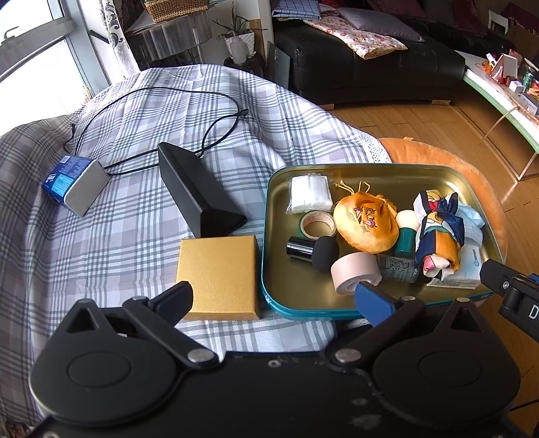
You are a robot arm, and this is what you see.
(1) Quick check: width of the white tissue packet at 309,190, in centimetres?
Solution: About 4.9 centimetres.
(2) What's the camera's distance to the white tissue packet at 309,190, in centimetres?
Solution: About 31.1 centimetres.
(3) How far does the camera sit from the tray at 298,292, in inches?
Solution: About 10.2 inches.
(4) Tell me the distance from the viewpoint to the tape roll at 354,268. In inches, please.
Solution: About 8.7 inches.
